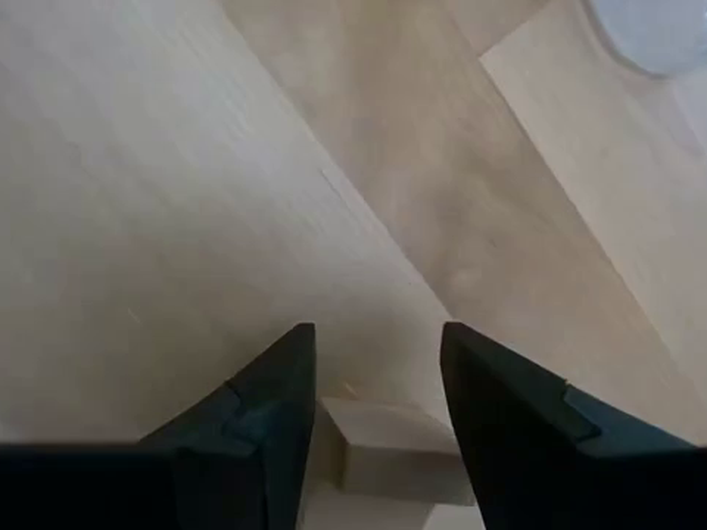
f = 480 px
> Is the surface at [547, 114] at a shallower depth than the surface at [111, 281]?
no
> Measure how far the surface at [127, 249] and the surface at [547, 114] are from each other. Round it.
distance from the surface at [127, 249] to the surface at [547, 114] is roughly 12 cm
> The surface at [111, 281] and the surface at [389, 58]: distance? Round it.
Straight-line distance, the surface at [111, 281] to the surface at [389, 58]: 9 cm.
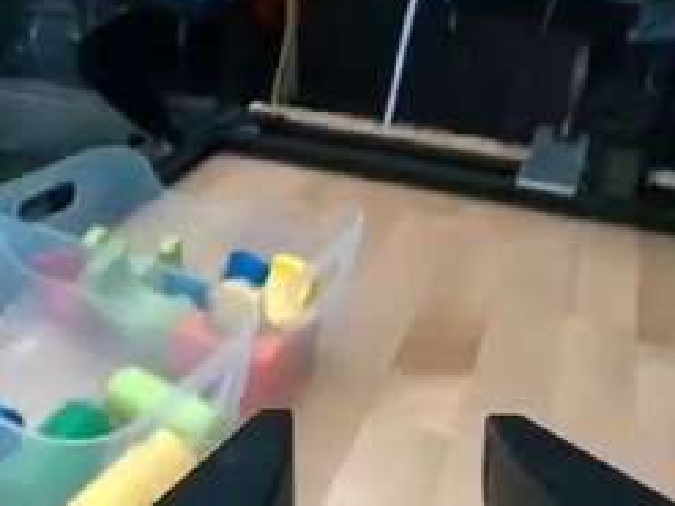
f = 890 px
> Is the surface at [307, 419] at a shallower depth than the surface at [523, 310]?
yes
> Measure how far the surface at [386, 373] and the surface at [17, 69] are from each other. Round it.
distance from the surface at [386, 373] to the surface at [17, 69] is roughly 332 cm
> The surface at [515, 381] and the surface at [110, 34]: distance? Round it.
Straight-line distance, the surface at [515, 381] to the surface at [110, 34]: 247 cm.
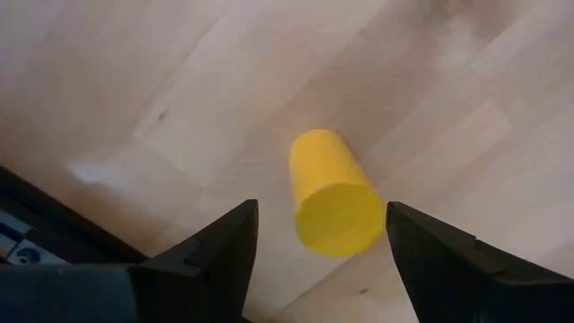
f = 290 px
> Is the surface at [421, 150] at a shallower depth than the surface at [292, 70]?
no
> Measure how far the surface at [421, 150] and the surface at [447, 280] are from each other. Round it.
distance from the surface at [421, 150] to the surface at [447, 280] is roughly 10 cm
> The surface at [414, 286] and the surface at [292, 70]: distance? Round it.
Straight-line distance, the surface at [414, 286] to the surface at [292, 70]: 10 cm.
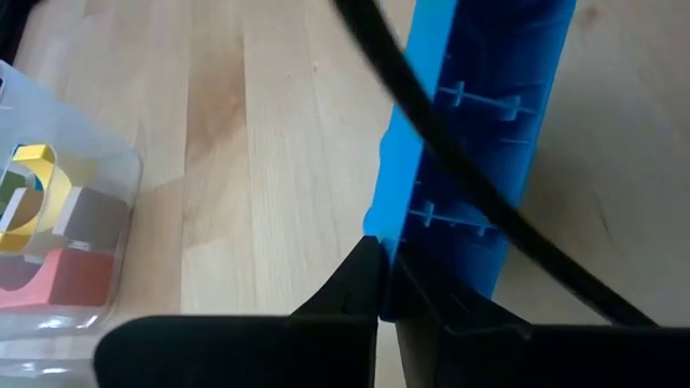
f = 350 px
> Is the surface at [179, 147] at a shallower depth than the surface at [313, 121]?
no
> Measure how far the surface at [242, 42] and the surface at [259, 183] are from each other. Round it.
distance from the surface at [242, 42] to the surface at [259, 183] is roughly 13 cm
> The surface at [134, 279] and the surface at [258, 248]: distance? Round it.
Straight-line distance, the surface at [134, 279] to the surface at [258, 248]: 9 cm.
